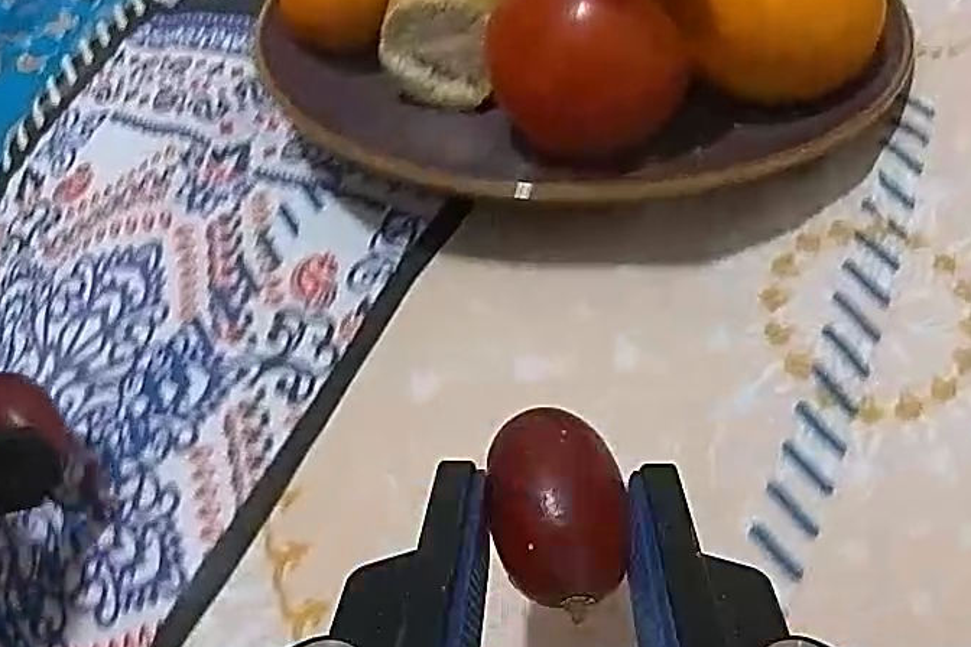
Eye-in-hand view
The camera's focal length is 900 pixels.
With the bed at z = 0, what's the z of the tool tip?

The drop is 4.2 cm.

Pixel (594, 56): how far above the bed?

Its height is 4.3 cm.

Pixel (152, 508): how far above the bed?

It's 0.0 cm up.

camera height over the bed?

The camera is at 16.6 cm.

